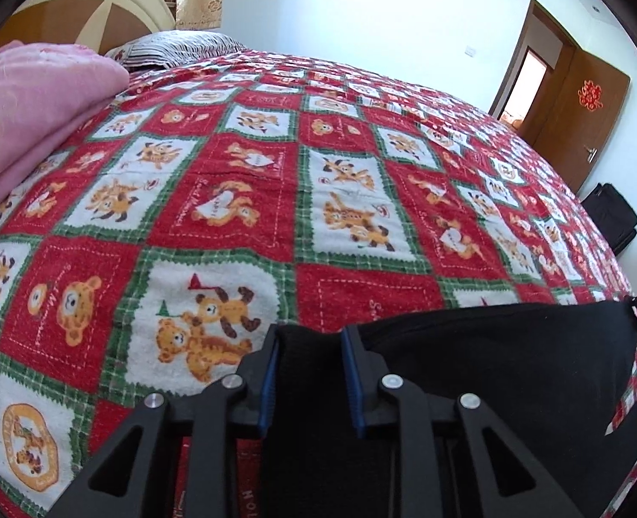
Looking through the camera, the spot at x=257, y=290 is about 13.3 centimeters away.
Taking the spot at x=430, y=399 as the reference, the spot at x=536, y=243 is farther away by 20.9 centimeters.
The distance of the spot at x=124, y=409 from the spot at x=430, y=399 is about 12.2 centimeters.
